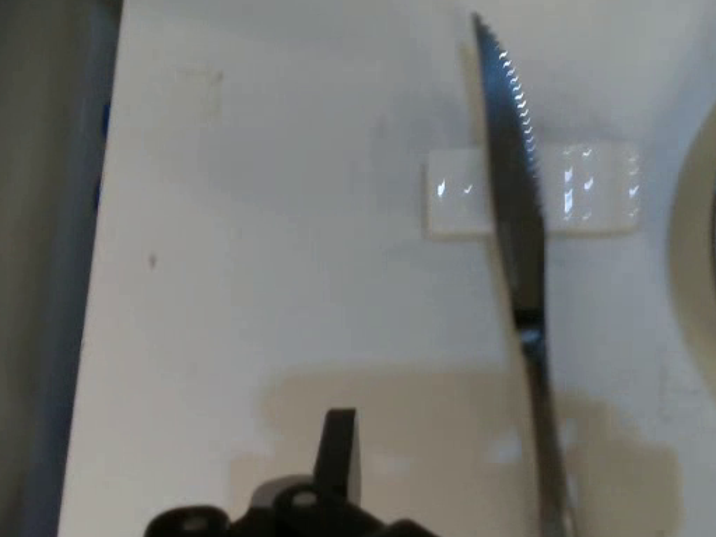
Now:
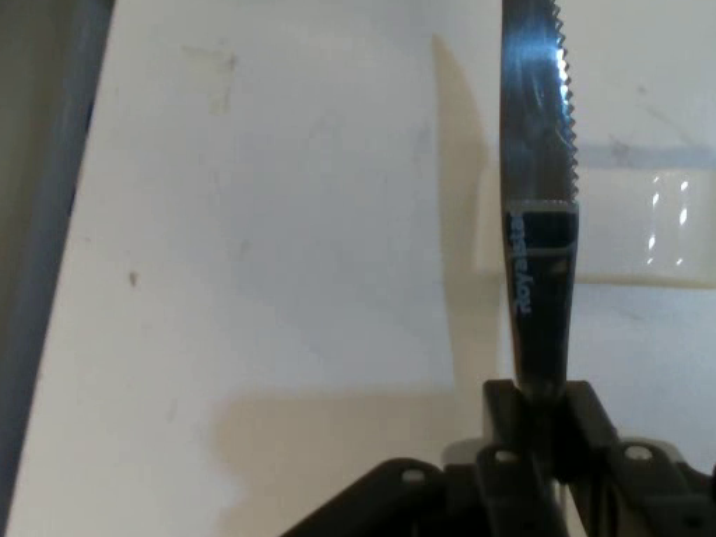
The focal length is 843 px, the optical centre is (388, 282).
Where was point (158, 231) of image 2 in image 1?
[170, 222]
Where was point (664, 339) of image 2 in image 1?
[587, 279]
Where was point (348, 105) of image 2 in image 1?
[318, 106]
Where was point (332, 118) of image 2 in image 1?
[305, 117]
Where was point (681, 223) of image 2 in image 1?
[590, 187]
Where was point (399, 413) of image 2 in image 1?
[379, 356]
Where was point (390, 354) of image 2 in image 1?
[368, 309]
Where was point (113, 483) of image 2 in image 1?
[152, 430]
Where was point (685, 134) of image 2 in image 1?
[594, 111]
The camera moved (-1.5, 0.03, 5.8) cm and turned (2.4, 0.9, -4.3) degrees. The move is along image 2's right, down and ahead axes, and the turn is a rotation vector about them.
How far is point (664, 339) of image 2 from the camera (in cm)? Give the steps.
Match in image 1: (587, 279)
Lens distortion: small
Corrected for the turn = (587, 279) rotated by (-2.4, -0.9, 4.3) degrees = (572, 329)
Disparity in x = 572 − 664 = -92 px
Pixels from centre = 572 − 388 = 184 px
Depth = (focal length × move right − pixels from centre × move ahead) / disparity = (843 × (-1.5) − 184 × 5.8) / (-92) = (-1264.5 − 1067.2) / (-92) = -2331.7 / (-92) = 25.3 cm
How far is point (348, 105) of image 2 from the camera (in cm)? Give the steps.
Match in image 1: (318, 106)
Lens distortion: small
Corrected for the turn = (318, 106) rotated by (-2.4, -0.9, 4.3) degrees = (317, 137)
Disparity in y = 137 − 105 = 32 px
Pixels from centre = 137 − 282 = -145 px
Depth = (focal length × move down − pixels from centre × move ahead) / disparity = (843 × 0.03 − (-145) × 5.8) / 32 = (25.29 − (-841)) / 32 = 866.29 / 32 = 27.1 cm
